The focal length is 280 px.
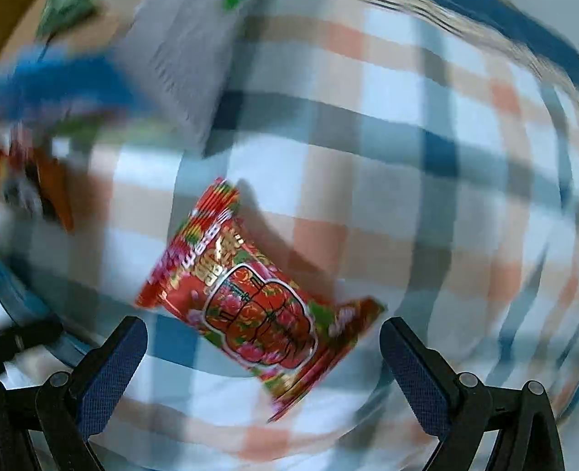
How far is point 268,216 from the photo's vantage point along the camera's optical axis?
0.142 m

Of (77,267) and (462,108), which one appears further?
(462,108)

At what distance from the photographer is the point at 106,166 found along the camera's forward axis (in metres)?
0.132

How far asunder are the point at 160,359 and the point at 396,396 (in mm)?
148

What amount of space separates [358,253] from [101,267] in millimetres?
142

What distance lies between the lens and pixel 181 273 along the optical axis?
0.126m

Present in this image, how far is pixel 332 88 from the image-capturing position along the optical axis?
0.147m

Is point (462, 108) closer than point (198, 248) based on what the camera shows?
No

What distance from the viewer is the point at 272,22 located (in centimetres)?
14.3

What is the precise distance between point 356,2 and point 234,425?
11.78 inches

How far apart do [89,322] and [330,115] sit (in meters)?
0.185

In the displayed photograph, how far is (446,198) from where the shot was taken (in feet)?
0.494

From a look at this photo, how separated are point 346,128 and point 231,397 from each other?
0.542ft

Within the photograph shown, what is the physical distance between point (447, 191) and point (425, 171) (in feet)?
0.062

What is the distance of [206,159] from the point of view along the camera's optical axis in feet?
0.456

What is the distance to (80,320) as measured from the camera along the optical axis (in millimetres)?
130

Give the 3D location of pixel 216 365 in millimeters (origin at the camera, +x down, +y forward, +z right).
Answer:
(72, 141, -39)

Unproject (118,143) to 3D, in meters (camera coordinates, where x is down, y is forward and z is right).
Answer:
(-0.053, 0.132, -0.095)

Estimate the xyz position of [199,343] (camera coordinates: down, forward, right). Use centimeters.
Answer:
(5.9, 14.0, -4.8)

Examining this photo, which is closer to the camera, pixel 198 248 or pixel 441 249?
pixel 198 248

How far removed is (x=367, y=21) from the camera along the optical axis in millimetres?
151
